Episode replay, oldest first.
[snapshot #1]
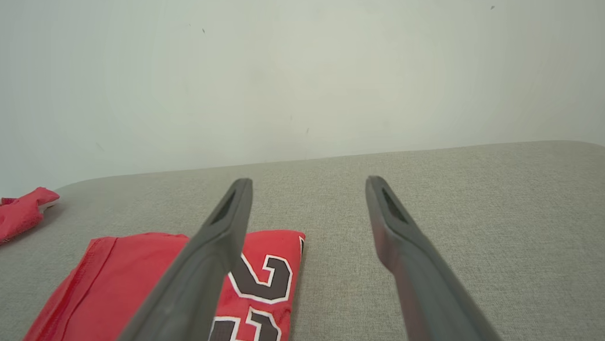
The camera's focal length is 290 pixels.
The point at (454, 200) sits 0.311 m from the camera.
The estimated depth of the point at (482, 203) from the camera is 0.298 m.
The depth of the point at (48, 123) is 0.796 m.
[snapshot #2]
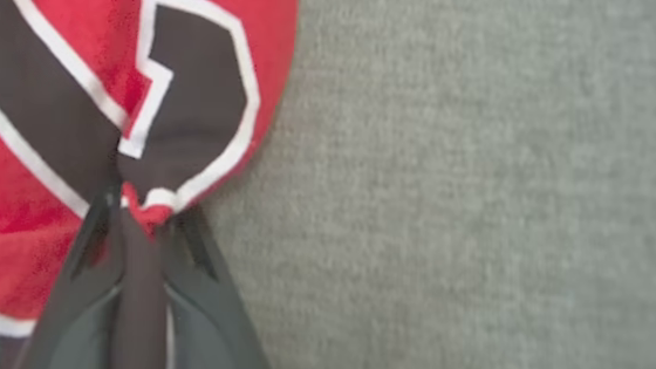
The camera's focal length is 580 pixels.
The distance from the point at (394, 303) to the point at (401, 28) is 0.053 m.
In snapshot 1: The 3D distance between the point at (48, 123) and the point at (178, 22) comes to 0.515 m.
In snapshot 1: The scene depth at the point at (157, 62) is 0.649 m.
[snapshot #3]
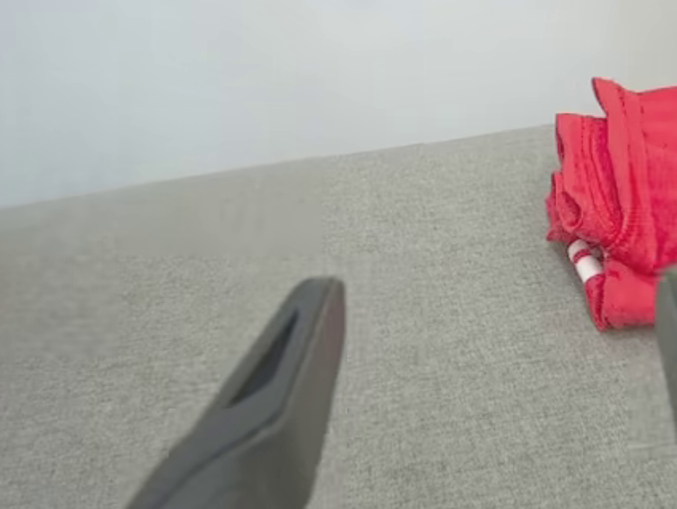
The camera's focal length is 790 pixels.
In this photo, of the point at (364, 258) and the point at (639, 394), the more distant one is the point at (364, 258).
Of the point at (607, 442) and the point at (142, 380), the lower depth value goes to the point at (607, 442).
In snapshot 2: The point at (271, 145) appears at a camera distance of 0.103 m.
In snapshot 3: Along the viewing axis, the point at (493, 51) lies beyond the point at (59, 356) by 0.281 m.
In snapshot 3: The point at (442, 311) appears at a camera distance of 0.296 m.
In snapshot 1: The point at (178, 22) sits 0.599 m from the camera.
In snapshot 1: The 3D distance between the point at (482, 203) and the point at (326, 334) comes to 0.213 m.
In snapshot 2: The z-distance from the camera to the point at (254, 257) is 0.094 m.
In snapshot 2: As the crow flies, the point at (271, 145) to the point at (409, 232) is 0.026 m.
